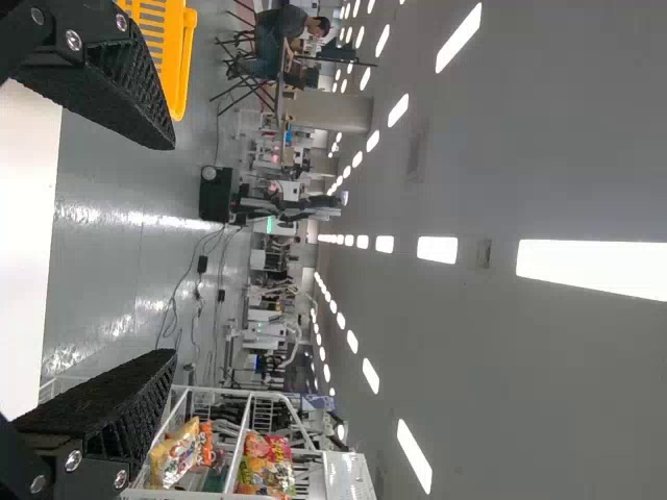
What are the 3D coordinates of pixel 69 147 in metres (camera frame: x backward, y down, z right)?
(-1.863, -0.461, -1.230)

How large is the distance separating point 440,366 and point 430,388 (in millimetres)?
372

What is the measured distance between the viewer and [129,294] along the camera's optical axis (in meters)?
2.722

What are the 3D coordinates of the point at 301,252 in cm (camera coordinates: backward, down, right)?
(-967.6, 11.7, -85.5)

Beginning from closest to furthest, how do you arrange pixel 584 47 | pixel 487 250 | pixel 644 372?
pixel 644 372, pixel 584 47, pixel 487 250

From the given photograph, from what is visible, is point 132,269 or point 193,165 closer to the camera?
point 132,269

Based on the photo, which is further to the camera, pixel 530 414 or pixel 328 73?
pixel 328 73

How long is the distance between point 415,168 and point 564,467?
420.1 centimetres

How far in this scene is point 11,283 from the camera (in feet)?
1.718

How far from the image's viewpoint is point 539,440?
2.624 meters

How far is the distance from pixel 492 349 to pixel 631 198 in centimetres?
164.3

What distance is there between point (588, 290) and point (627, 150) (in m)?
0.782

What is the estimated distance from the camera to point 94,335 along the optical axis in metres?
2.284

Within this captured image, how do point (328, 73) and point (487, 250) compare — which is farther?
point (328, 73)

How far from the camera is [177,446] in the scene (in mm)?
1412

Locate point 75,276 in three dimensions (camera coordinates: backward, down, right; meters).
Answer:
(-2.023, 0.144, -1.304)

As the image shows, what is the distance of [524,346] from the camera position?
113.63 inches

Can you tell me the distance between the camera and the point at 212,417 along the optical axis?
401.8 centimetres

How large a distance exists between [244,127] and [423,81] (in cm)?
280.6

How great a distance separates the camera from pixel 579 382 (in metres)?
2.315

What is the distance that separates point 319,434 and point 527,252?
97.75 inches

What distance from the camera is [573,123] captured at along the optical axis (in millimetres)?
2593

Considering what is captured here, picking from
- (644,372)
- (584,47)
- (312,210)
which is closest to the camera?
(644,372)
